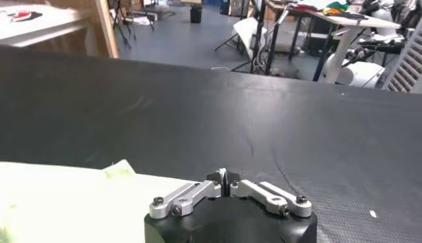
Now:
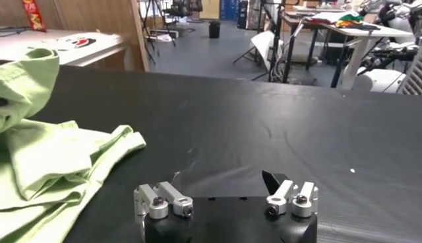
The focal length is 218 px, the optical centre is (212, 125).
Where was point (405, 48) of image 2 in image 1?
[392, 40]
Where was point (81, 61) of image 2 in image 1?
[20, 40]
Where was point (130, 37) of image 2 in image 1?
[90, 14]
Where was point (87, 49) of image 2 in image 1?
[28, 24]
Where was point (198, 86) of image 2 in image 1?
[162, 76]
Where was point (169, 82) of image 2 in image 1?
[124, 71]
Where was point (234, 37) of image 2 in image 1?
[216, 23]
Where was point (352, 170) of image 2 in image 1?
[371, 212]
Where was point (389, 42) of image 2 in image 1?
[373, 34]
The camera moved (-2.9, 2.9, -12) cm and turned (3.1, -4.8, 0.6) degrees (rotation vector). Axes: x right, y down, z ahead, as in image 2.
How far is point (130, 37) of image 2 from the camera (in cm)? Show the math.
Same point in image 1: (90, 14)
Lens distortion: small
Without the rotation = (90, 14) rotated by (-3.1, 4.8, -0.6) degrees = (115, 34)
Disparity in x = 115 - 130 = -15 px
Pixels from centre = 115 - 212 = -97 px
Depth = (focal length × move right - pixels from centre × move ahead) / disparity = (218 × (-2.9) - (-97) × (-12)) / (-15) = (-632.2 - 1164) / (-15) = -1796.2 / (-15) = 119.7 cm
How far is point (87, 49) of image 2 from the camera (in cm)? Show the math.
Same point in image 1: (28, 24)
Lens distortion: small
Without the rotation = (28, 24) rotated by (-3.1, 4.8, -0.6) degrees = (60, 45)
Disparity in x = 60 - 87 = -27 px
Pixels from centre = 60 - 212 = -152 px
Depth = (focal length × move right - pixels from centre × move ahead) / disparity = (218 × (-2.9) - (-152) × (-12)) / (-27) = (-632.2 - 1824) / (-27) = -2456.2 / (-27) = 91.0 cm
